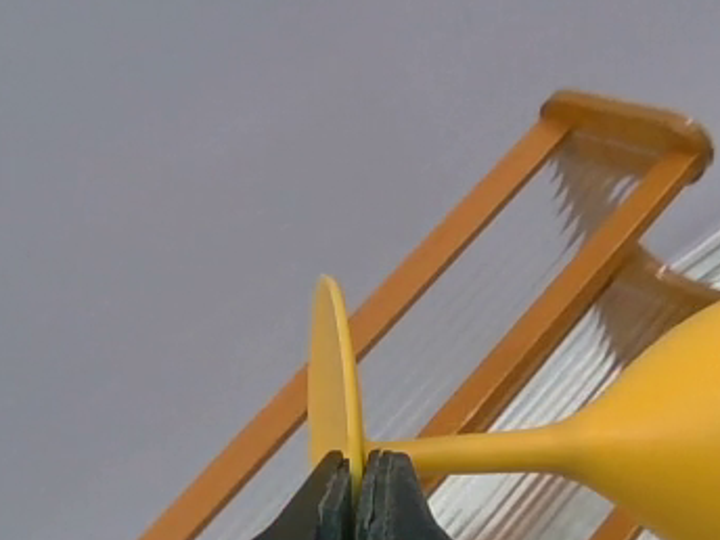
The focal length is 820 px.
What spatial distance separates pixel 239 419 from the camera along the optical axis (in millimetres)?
640

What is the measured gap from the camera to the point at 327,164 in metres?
0.564

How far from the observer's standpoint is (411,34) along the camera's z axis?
0.543m

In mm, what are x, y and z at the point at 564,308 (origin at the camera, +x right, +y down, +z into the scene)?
(98, 19, 392)

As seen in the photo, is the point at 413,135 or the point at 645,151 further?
the point at 413,135

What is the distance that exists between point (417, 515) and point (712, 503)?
7.8 centimetres

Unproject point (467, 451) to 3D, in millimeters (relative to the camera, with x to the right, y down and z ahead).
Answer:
(21, 36, 159)

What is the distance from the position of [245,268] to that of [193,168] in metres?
0.084

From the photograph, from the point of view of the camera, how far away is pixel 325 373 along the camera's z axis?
0.168 meters

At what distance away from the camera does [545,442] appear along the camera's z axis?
0.525ft

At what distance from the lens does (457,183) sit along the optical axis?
2.027 ft

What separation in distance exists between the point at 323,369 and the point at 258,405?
18.96 inches

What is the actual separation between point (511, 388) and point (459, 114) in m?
0.262

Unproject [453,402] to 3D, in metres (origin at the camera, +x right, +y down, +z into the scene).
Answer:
(0.044, 0.063, 0.381)

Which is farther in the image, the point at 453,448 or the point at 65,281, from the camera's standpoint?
the point at 65,281

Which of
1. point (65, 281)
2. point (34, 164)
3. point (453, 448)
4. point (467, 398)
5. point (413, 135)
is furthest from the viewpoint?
point (413, 135)

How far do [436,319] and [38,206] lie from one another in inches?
10.39

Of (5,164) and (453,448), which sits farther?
(5,164)

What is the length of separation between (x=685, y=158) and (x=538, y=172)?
10.5 centimetres

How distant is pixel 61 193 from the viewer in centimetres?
49.8

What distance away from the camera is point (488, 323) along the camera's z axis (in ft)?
1.957

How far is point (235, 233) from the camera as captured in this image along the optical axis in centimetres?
56.0

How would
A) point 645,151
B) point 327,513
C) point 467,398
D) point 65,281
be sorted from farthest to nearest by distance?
point 65,281 > point 645,151 > point 467,398 > point 327,513
